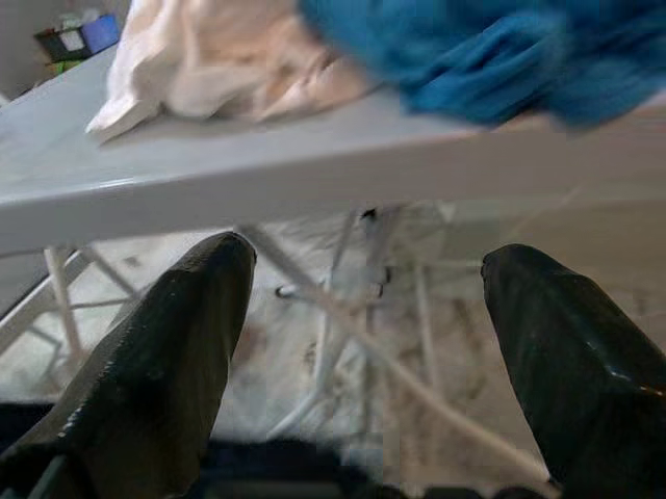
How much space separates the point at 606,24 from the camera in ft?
0.672

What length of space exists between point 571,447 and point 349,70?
26.0 centimetres

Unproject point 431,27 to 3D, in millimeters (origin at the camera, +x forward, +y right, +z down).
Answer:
(231, 53, -121)

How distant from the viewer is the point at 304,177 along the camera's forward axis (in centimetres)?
25.3

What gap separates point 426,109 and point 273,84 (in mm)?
105

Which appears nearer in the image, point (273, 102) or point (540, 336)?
point (540, 336)

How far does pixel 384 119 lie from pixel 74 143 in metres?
0.282

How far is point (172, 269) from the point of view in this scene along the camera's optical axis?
7.5cm

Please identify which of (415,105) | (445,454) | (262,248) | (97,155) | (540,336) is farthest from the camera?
(445,454)

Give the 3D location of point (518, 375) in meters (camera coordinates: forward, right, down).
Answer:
(0.083, 0.037, 0.026)

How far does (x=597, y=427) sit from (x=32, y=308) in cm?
95.6

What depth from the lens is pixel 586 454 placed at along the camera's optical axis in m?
0.064

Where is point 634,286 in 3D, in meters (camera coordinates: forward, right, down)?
(0.942, 0.675, 0.094)

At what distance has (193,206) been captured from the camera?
279 millimetres

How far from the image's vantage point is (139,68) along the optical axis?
28.4cm

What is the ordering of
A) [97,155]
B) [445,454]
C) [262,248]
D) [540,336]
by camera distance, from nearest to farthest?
[540,336], [97,155], [262,248], [445,454]

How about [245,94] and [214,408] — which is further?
[245,94]

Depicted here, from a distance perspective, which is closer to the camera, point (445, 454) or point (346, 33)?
point (346, 33)

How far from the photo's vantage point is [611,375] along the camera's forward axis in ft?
0.191

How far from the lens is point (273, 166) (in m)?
0.251

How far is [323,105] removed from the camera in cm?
27.9

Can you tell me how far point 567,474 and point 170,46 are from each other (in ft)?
1.007

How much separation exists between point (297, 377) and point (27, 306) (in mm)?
577
